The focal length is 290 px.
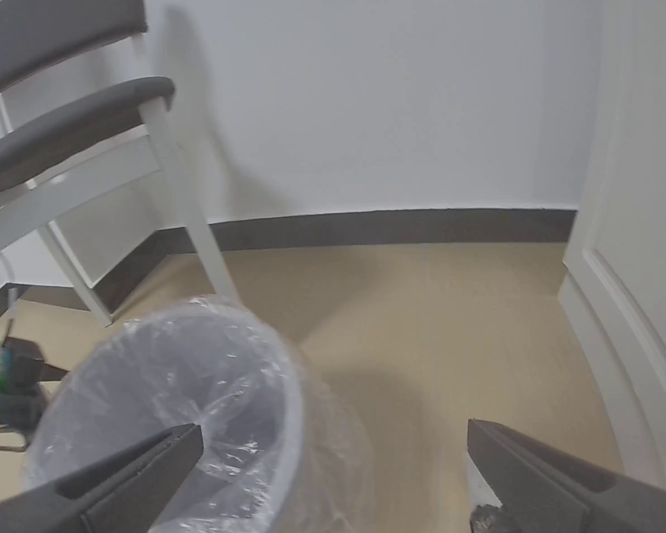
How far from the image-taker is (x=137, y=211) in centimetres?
76.8

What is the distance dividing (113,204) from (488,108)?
0.955m

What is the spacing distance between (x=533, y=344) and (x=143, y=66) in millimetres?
1026

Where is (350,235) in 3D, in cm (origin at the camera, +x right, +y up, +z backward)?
(4.5, 7.8, -74.0)

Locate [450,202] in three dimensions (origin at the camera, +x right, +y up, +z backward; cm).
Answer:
(27.4, 15.0, -64.6)

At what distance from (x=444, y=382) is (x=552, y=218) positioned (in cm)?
51.0

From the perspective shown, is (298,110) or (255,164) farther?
(255,164)

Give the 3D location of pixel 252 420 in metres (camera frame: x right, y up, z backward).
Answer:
(-0.069, -0.130, -0.221)

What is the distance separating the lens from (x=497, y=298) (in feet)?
1.714

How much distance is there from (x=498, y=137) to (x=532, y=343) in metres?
0.419

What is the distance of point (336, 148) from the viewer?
2.046 ft

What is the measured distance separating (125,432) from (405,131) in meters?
0.663

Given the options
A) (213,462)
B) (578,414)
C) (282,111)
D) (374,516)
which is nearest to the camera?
(213,462)

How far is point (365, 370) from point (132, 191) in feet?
2.683

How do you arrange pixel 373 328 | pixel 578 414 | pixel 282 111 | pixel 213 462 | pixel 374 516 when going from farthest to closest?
pixel 282 111 → pixel 373 328 → pixel 578 414 → pixel 374 516 → pixel 213 462

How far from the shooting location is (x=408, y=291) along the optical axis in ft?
1.901

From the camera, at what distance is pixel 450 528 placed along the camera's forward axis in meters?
0.237

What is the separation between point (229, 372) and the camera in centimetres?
23.5

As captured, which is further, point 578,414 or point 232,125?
point 232,125

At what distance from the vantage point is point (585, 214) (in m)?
0.369

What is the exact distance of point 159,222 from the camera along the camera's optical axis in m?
0.820

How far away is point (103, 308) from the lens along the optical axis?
62.4 centimetres
